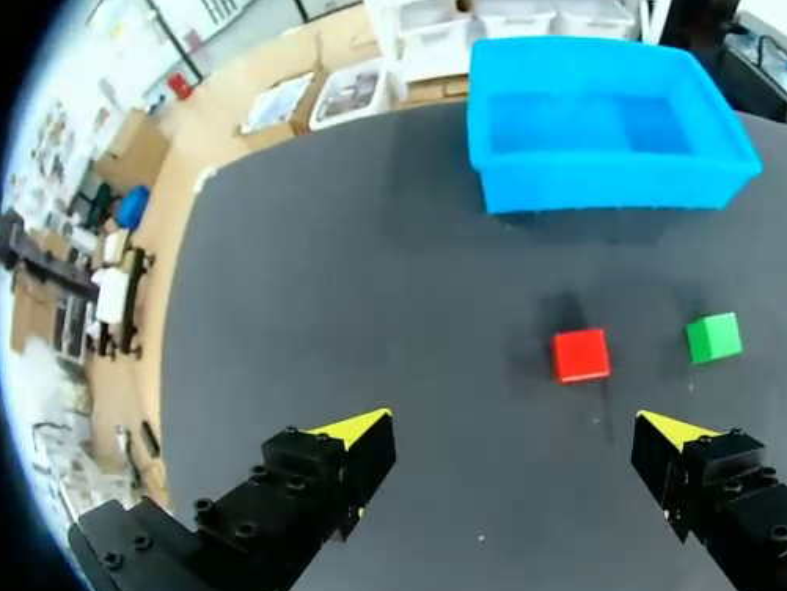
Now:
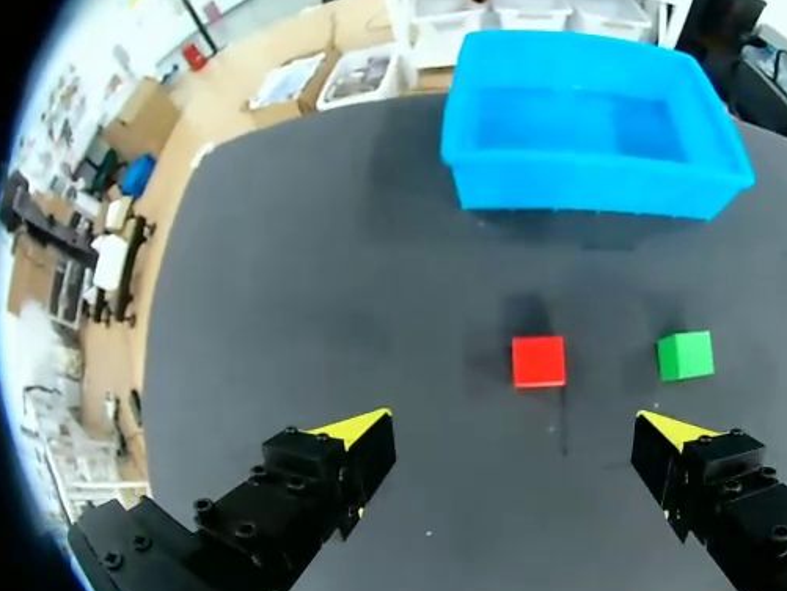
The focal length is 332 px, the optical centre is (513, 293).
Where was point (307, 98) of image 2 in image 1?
[299, 118]
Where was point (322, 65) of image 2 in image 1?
[312, 85]
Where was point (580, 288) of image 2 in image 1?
[609, 282]
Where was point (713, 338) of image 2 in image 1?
[739, 319]
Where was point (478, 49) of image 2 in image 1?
[488, 58]
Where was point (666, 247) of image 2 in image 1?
[684, 237]
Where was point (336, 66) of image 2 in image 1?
[325, 85]
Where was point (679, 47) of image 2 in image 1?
[664, 42]
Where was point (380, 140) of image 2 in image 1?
[394, 152]
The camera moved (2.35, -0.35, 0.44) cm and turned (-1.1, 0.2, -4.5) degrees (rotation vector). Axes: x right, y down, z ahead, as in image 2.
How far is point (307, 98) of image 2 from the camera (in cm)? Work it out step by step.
Match in image 1: (299, 118)
Lens distortion: too large to triangulate
Estimated depth ~ 98.7 cm
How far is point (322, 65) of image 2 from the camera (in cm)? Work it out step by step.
Match in image 1: (312, 85)
Lens distortion: too large to triangulate
Estimated depth ~ 101.1 cm
